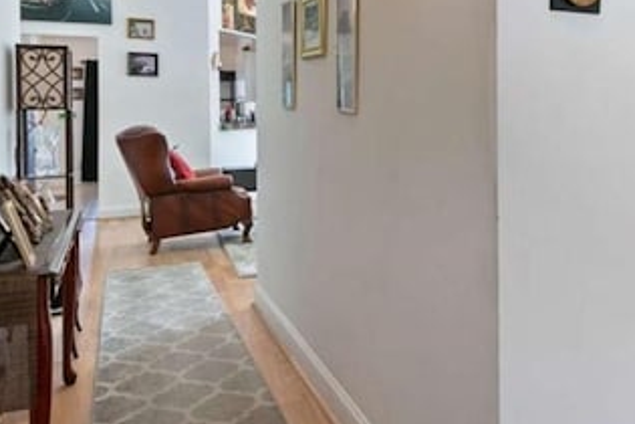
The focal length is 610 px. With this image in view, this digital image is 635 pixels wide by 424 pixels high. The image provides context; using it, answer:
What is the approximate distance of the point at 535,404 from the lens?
53.7 inches

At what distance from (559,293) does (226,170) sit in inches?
271

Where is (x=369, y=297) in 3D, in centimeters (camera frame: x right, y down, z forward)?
(18, 27, 207)

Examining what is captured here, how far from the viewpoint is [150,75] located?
23.8 ft

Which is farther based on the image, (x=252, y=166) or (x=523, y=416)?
(x=252, y=166)

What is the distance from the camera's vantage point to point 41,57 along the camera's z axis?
409cm

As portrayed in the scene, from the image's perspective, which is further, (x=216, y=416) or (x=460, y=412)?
(x=216, y=416)

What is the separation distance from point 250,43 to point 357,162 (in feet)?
23.0

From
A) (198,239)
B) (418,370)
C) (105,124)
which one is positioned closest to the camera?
(418,370)

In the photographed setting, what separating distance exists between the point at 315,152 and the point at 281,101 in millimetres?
617

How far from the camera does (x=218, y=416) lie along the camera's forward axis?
101 inches

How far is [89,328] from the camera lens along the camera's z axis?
3.73m

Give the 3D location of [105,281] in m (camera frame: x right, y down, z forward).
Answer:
(-1.38, 0.44, 4.70)

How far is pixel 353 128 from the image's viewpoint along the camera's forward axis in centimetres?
212

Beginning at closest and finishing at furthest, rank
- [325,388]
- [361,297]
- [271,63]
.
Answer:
[361,297] < [325,388] < [271,63]

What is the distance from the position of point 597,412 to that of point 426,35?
1.02m

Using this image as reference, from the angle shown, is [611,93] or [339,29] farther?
[339,29]

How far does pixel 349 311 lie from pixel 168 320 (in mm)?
1747

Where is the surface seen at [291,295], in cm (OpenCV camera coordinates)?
(-10, 38, 308)

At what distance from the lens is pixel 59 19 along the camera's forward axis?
697 centimetres

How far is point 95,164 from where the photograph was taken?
25.5 ft

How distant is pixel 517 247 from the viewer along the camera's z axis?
1.30 meters

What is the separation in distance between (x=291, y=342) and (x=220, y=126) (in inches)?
213
